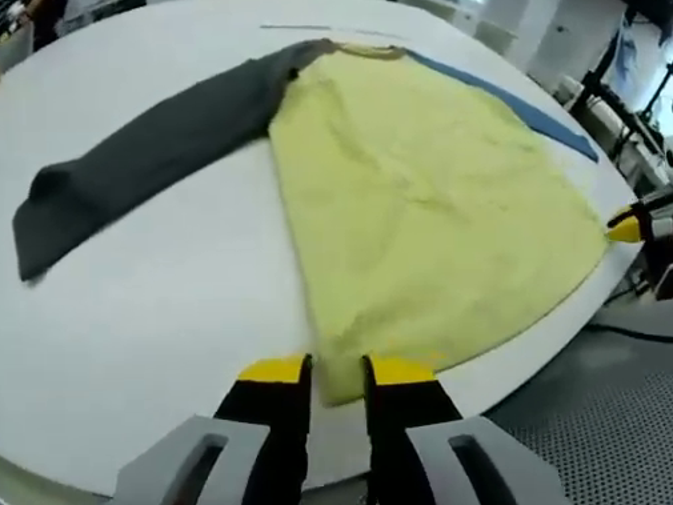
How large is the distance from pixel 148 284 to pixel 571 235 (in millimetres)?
356

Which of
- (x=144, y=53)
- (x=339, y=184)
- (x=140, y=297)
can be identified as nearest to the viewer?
(x=140, y=297)

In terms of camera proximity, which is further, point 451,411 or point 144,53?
point 144,53

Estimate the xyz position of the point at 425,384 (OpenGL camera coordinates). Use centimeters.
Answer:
(3.0, -4.6, -8.6)

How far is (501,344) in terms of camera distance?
148 millimetres

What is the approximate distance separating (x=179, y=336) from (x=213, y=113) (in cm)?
18.4

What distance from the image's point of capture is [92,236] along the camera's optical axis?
13.5 centimetres

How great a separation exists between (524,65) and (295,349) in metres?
4.844

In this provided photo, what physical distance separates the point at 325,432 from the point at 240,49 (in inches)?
16.67

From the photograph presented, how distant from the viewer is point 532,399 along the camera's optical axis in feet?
0.426

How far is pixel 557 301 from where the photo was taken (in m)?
0.171

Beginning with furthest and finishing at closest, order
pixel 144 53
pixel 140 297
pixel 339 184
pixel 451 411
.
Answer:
pixel 144 53 → pixel 339 184 → pixel 140 297 → pixel 451 411

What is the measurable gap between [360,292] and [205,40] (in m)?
0.442

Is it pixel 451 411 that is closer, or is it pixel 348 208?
pixel 451 411

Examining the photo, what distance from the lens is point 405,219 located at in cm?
18.1

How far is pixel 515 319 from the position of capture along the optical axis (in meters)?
0.158

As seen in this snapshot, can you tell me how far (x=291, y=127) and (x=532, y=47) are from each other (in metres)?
4.710

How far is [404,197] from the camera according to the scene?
0.189m

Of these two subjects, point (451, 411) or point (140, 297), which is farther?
point (140, 297)

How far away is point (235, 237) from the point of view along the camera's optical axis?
15.6cm

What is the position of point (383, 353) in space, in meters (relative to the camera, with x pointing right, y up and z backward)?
(0.023, -0.051, -0.134)

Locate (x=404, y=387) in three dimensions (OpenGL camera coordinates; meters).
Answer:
(0.023, -0.046, -0.087)

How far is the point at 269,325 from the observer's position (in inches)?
5.30
